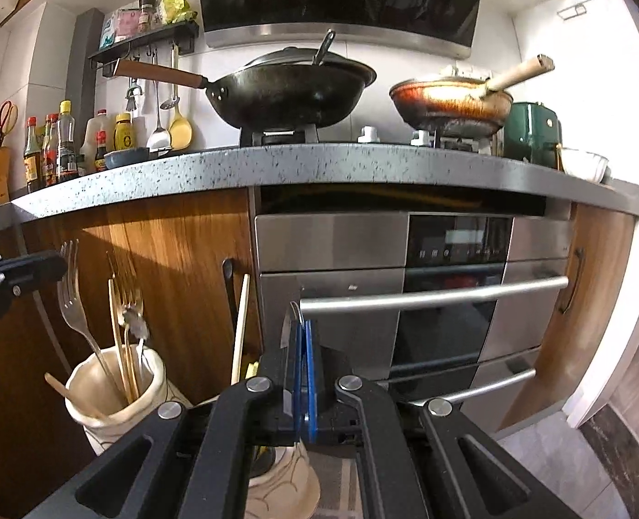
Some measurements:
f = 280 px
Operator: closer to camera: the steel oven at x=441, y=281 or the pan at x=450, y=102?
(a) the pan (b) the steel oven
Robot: (b)
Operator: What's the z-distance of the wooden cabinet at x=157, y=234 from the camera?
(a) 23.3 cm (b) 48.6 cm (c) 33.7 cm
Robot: (c)
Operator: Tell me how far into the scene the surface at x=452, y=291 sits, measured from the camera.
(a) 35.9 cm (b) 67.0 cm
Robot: (a)
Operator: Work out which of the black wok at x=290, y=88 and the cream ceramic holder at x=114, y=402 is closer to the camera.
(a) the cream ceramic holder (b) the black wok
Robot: (a)
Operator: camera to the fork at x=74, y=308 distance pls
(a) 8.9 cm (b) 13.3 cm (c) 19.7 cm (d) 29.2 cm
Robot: (b)
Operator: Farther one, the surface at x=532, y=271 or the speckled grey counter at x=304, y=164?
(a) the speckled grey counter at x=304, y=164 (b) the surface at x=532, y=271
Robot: (b)
